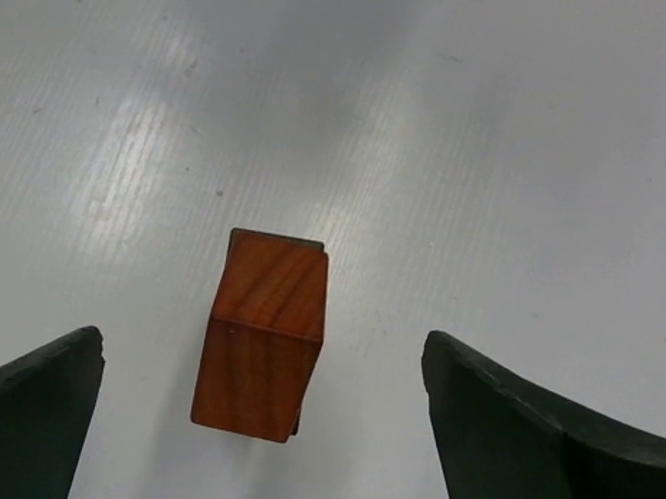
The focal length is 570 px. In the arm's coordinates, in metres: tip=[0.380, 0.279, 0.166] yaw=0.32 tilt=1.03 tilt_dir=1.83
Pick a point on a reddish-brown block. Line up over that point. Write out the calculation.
Reddish-brown block: pixel (263, 337)
Where the gripper would land: (260, 343)
Error right in the picture ≈ 0.000 m
Error up in the picture ≈ 0.001 m
Picture right, in the arm's axes = (cos(yaw), sin(yaw)) = (cos(0.32), sin(0.32)) = (0.949, 0.315)
Picture up, in the arm's axes = (-sin(yaw), cos(yaw)) = (-0.315, 0.949)
Move = error right × picture right + error up × picture up = 0.000 × (0.949, 0.315) + 0.001 × (-0.315, 0.949) = (0.000, 0.001) m
New position = tip + move = (0.380, 0.279) + (0.000, 0.001) = (0.380, 0.280) m
Length of the move = √(0.000² + 0.001²) = 0.001 m
Lined up before moving (within 0.02 m)? 0.001 < 0.02, so yes
